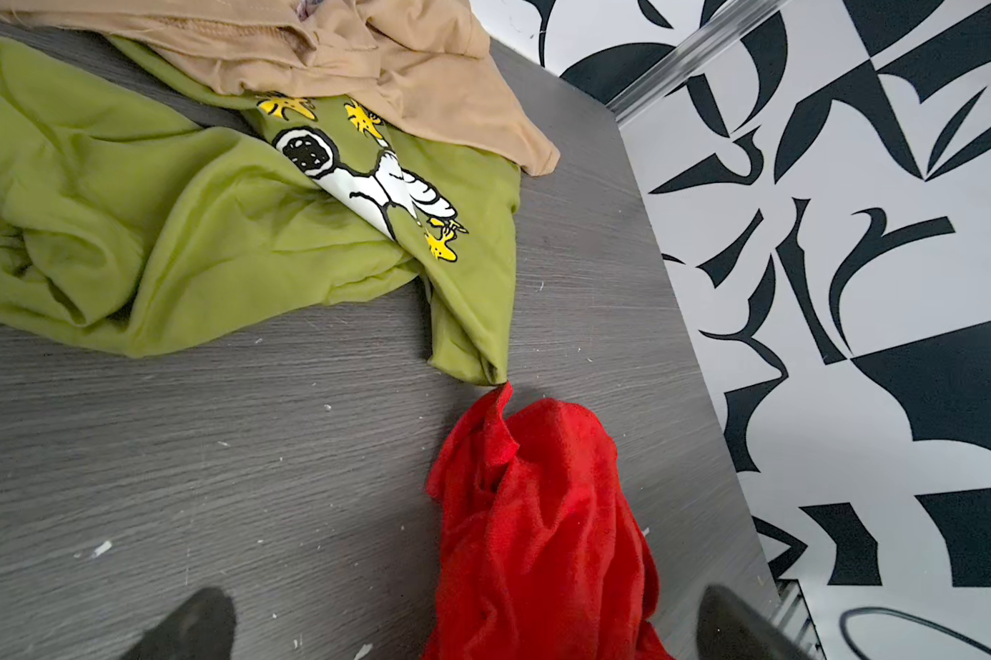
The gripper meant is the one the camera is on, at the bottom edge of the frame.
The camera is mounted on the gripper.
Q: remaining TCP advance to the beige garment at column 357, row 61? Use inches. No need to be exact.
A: 11 inches
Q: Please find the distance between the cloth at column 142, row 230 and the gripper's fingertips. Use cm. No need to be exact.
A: 22 centimeters
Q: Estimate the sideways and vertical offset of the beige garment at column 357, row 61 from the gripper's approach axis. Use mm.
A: Left by 60 millimeters, then up by 102 millimeters
